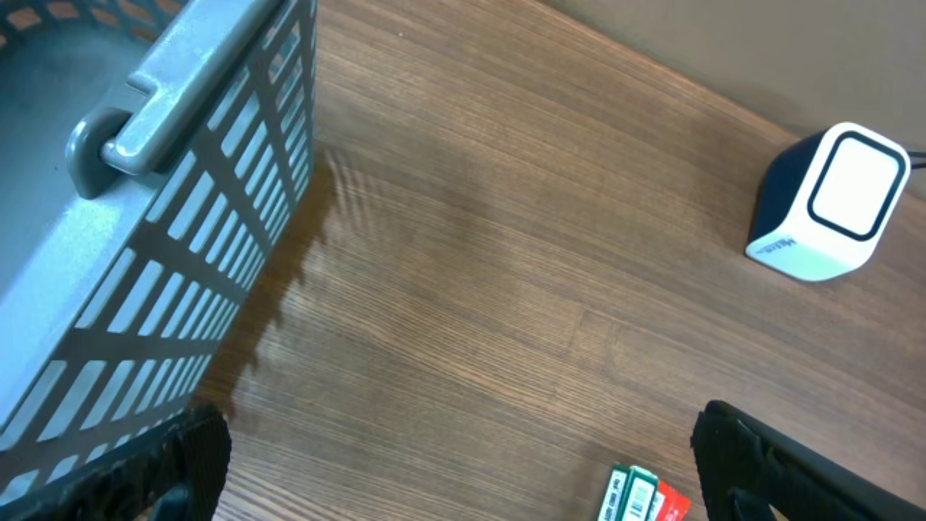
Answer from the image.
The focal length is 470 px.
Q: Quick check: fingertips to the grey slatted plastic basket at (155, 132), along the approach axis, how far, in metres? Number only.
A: 0.05
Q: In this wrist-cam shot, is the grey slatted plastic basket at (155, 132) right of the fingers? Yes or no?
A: No.
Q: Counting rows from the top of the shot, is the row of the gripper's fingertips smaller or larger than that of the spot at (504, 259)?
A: Larger.
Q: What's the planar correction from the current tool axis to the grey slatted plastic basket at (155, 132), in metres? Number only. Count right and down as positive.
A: -0.08, -0.05
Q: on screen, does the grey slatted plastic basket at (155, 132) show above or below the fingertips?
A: Above.
